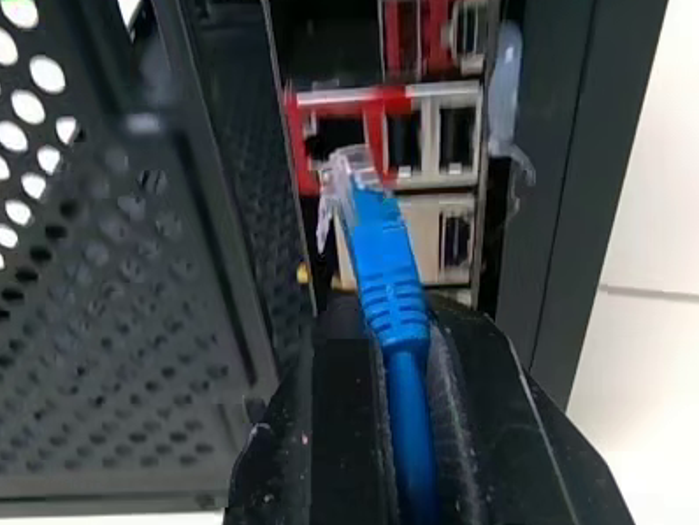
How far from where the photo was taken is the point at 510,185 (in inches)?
4.49

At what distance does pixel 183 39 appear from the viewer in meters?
0.098

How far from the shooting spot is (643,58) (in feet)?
0.324

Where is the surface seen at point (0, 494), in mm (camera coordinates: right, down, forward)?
(-90, 60, 174)

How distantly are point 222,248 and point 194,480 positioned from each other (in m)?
0.082

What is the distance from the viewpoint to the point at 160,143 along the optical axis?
106mm

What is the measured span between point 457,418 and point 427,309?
0.023 meters

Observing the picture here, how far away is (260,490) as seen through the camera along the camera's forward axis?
0.062 metres

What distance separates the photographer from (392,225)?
0.103m

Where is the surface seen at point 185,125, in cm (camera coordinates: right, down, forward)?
(-2.5, -2.1, 10.5)

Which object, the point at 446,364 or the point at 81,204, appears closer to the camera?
the point at 446,364

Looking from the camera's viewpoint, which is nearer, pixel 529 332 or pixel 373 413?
pixel 373 413

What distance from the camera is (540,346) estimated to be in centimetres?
13.9

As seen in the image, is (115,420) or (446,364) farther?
(115,420)

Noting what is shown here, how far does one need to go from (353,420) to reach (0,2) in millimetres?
73

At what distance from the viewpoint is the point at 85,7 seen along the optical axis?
92mm

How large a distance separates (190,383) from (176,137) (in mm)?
63
